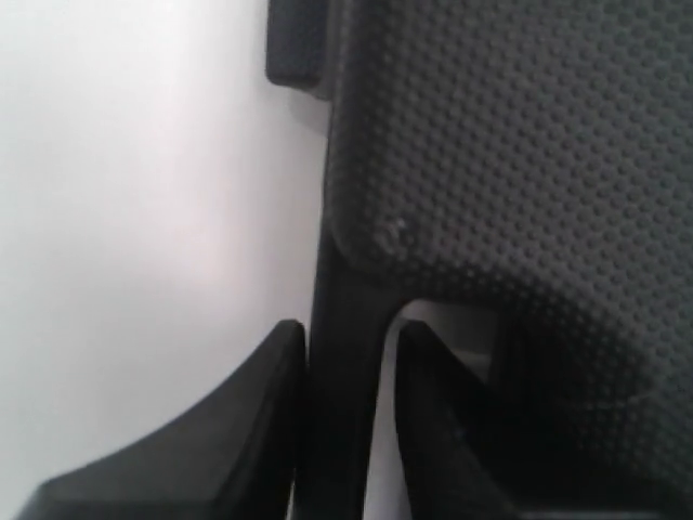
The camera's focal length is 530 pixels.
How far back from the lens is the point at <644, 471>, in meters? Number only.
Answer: 0.076
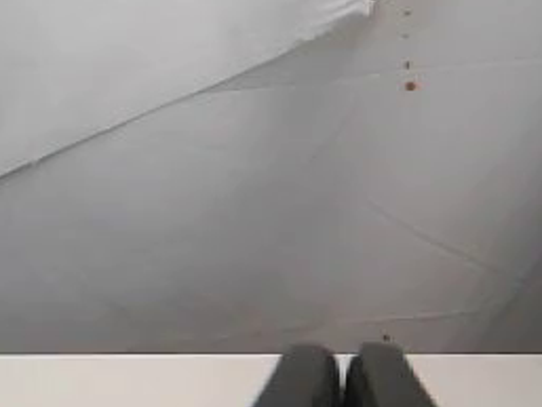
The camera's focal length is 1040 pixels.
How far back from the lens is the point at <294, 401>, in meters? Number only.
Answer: 0.100
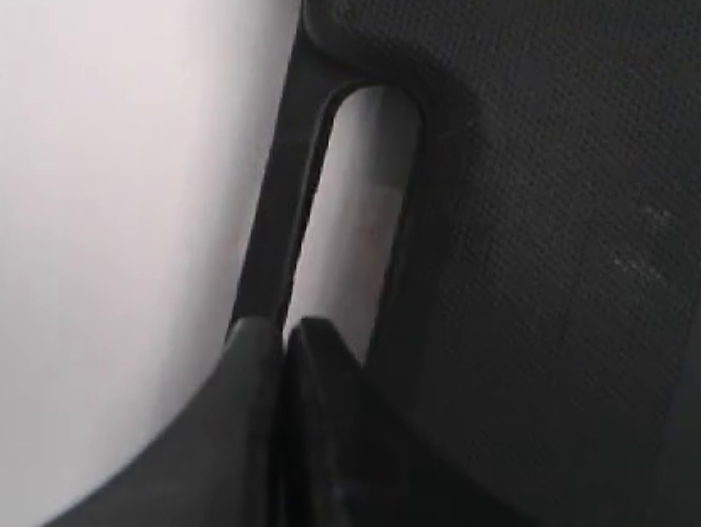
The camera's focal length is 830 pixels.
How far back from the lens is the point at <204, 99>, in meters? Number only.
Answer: 0.251
